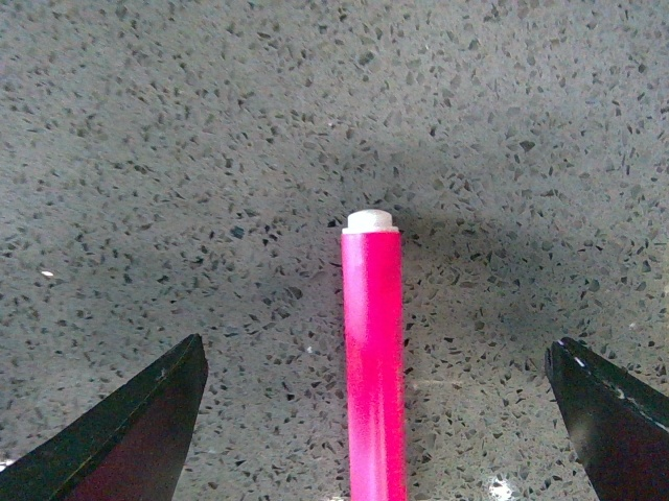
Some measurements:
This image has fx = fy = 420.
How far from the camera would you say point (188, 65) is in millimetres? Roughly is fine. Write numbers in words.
one hundred fifteen millimetres
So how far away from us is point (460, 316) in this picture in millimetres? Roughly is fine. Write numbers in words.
one hundred eighteen millimetres
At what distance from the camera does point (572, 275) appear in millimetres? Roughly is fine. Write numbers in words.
one hundred seventeen millimetres
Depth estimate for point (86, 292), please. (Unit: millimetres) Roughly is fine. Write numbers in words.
one hundred eighteen millimetres
